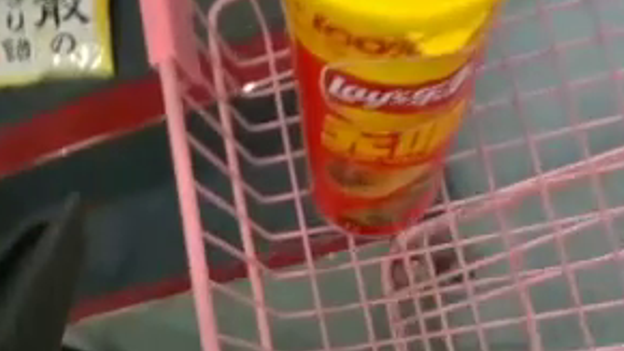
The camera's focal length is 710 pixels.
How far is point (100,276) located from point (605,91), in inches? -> about 28.9 in
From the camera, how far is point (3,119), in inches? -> about 23.0 in
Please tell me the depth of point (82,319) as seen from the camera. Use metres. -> about 1.060 m
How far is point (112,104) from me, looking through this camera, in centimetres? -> about 57.4 cm
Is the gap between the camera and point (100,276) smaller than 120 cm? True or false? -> true
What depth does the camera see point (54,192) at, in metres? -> about 1.033 m
